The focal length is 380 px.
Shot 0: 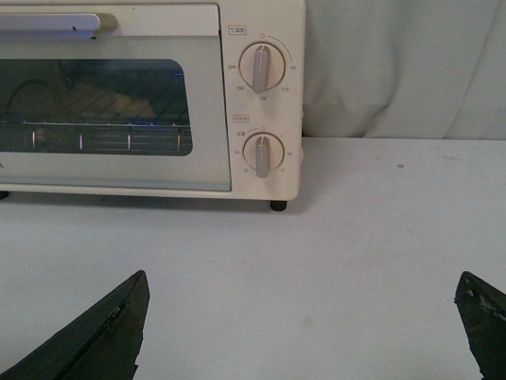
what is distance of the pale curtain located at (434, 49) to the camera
18.4 inches.

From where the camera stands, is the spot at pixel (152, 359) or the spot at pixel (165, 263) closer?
The spot at pixel (152, 359).

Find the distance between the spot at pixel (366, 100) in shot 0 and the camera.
20.1 inches.

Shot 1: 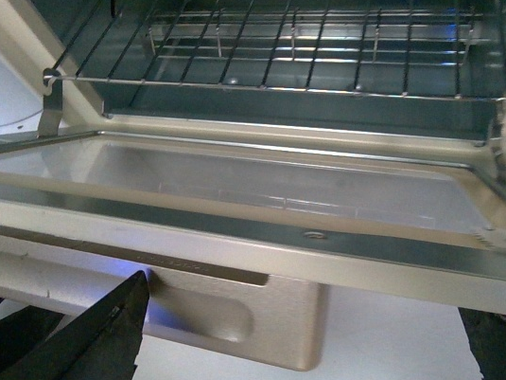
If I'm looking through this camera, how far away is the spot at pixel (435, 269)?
2.9 inches.

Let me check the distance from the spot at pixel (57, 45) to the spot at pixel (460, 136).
9.9 inches.

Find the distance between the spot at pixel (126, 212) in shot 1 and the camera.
3.8 inches.

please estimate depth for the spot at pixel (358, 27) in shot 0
18.2 inches.

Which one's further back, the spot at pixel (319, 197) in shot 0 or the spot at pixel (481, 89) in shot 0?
The spot at pixel (481, 89) in shot 0.

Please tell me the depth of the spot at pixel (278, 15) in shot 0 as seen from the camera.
10.9 inches.

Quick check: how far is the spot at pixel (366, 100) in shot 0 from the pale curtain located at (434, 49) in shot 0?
4.0 inches.

